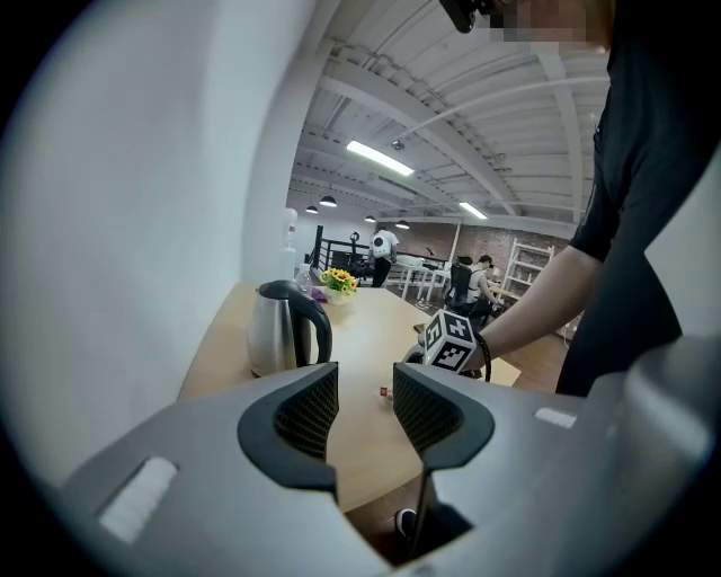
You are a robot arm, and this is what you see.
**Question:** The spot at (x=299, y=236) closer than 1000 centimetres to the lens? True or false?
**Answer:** True.

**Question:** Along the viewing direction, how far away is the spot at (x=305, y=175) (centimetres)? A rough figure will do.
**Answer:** 431 centimetres.

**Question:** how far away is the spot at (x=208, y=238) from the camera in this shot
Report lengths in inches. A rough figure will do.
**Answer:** Around 17 inches.

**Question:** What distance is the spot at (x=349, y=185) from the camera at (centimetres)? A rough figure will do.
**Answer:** That's 477 centimetres.

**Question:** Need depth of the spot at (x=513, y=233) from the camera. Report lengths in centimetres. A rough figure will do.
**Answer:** The depth is 364 centimetres.

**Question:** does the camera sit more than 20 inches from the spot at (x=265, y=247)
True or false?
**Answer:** True.

